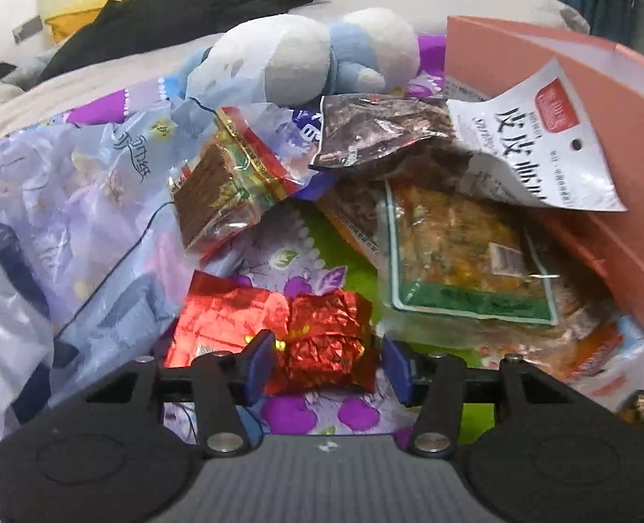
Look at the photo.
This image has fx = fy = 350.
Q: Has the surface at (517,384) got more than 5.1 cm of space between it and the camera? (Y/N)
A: Y.
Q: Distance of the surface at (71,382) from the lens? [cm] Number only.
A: 11.2
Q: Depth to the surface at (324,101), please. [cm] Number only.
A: 22.2
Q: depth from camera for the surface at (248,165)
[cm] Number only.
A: 20.9
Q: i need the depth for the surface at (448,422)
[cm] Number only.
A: 6.6
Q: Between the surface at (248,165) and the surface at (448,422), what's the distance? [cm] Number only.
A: 18.6
